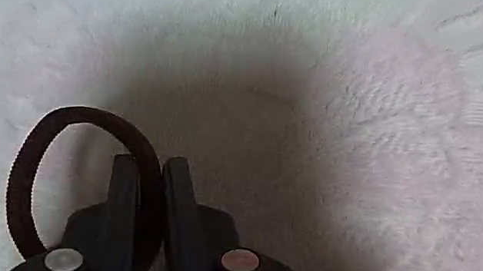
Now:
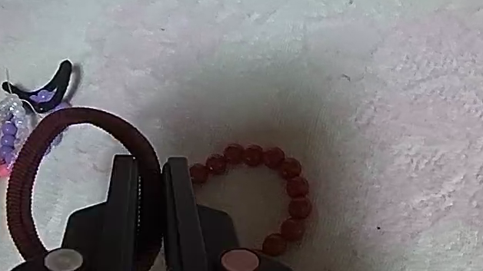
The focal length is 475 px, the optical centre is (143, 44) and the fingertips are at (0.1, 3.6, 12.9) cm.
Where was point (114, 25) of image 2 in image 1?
[0, 40]
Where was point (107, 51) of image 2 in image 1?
out of view
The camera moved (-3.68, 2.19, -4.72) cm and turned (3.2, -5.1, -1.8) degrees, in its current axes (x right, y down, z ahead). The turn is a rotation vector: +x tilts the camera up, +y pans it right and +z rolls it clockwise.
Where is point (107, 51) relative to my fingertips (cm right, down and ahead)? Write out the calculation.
In image 1: out of view, so can't triangulate
Depth ≈ 29.4 cm
Right of the camera = (x - centre x) · depth / focal length = (107 - 143) · 29.4 / 475 = -2.2 cm
Down from the camera = (y - centre y) · depth / focal length = (51 - 44) · 29.4 / 475 = 0.4 cm
From the fingertips = (right, down, depth) - fingertips = (-2.2, 0.4, 29.4) - (0.1, 3.6, 12.9) = (-2.3, -3.2, 16.5) cm
Would closing now pinch that exact spot? no
